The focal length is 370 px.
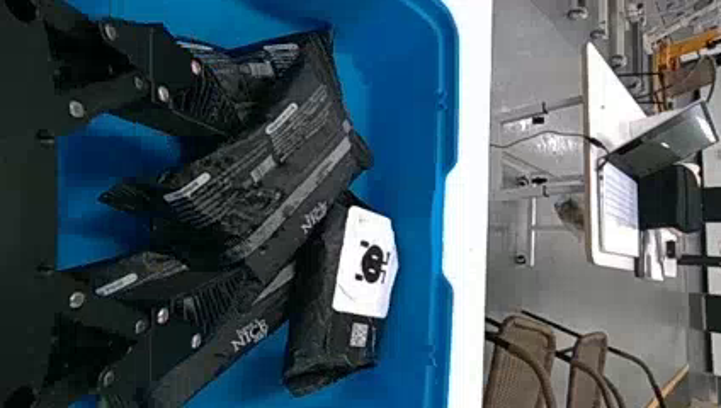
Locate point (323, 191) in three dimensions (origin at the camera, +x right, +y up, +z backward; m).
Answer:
(-0.024, 0.006, -0.213)

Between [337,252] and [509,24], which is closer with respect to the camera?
[337,252]

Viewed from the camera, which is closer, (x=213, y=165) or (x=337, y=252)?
(x=213, y=165)

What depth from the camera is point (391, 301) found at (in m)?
0.275

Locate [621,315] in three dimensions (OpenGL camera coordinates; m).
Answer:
(2.503, -1.106, -3.575)

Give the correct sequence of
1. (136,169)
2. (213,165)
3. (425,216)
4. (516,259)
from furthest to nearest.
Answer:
(516,259), (425,216), (136,169), (213,165)

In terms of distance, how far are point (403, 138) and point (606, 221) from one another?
888mm

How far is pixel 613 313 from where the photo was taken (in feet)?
11.074

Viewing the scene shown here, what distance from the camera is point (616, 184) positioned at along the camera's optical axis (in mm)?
1020

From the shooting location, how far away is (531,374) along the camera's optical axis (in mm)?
1236

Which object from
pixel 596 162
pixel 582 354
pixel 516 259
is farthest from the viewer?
pixel 516 259

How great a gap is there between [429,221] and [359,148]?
0.243 feet

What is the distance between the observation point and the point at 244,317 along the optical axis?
20.0cm

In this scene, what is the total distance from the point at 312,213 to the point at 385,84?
0.502ft

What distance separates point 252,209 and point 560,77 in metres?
3.165

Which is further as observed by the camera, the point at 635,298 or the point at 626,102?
the point at 635,298

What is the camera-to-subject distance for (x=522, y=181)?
2.105 metres

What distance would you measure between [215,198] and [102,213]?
6.6 centimetres

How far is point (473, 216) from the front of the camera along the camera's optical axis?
1.398 feet

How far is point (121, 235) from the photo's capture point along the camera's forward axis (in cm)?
18.6

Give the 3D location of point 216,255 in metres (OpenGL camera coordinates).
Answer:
(-0.069, -0.025, -0.172)

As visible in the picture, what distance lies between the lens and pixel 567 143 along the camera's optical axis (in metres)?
2.822

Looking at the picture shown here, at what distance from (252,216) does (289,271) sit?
59 millimetres
